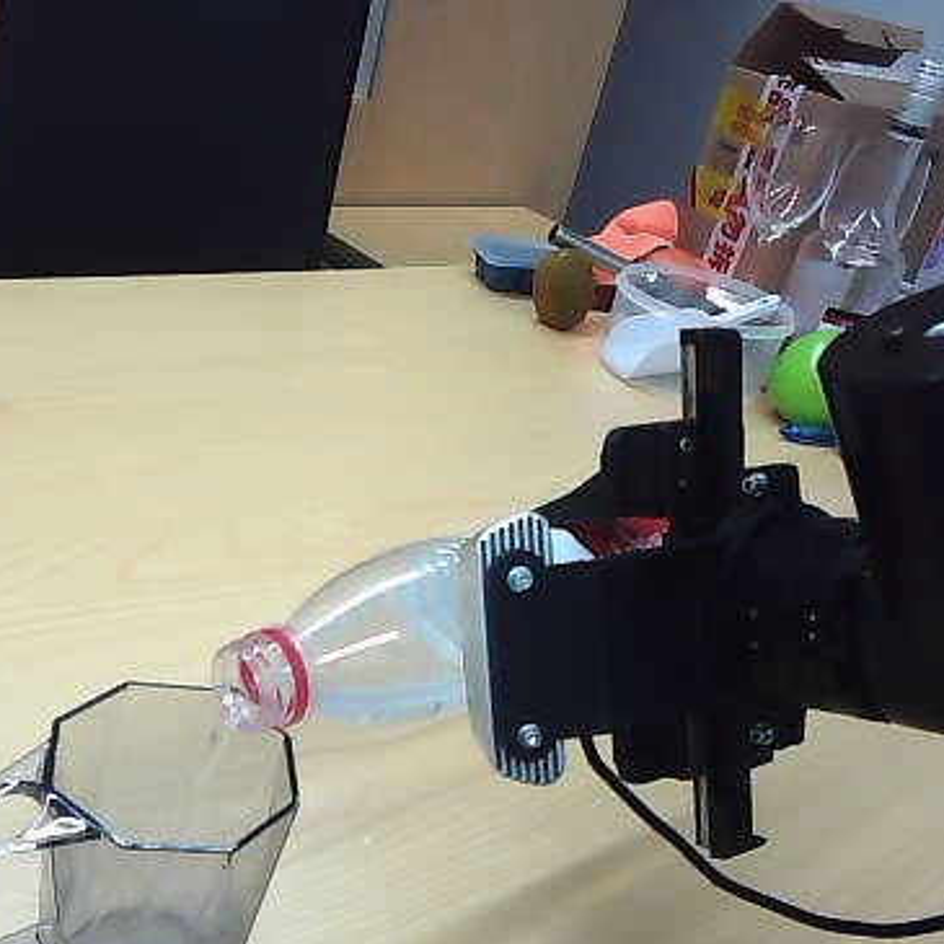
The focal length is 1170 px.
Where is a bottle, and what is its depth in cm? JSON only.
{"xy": [368, 647], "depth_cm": 36.5}
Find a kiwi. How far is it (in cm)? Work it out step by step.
Pixel: (575, 280)
Edges: (563, 249), (563, 329)
Span in pixels = 329 - 249 = 80 px
Physical span ≈ 7.1 cm
Depth = focal length × physical span / span in pixels = 1170 × 7.1 / 80 = 103.8 cm
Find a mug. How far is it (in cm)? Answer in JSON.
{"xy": [153, 867], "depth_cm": 34.3}
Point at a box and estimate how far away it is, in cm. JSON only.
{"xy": [782, 130], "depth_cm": 112.0}
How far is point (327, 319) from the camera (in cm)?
100.2
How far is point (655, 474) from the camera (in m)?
0.370
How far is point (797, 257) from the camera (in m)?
1.135
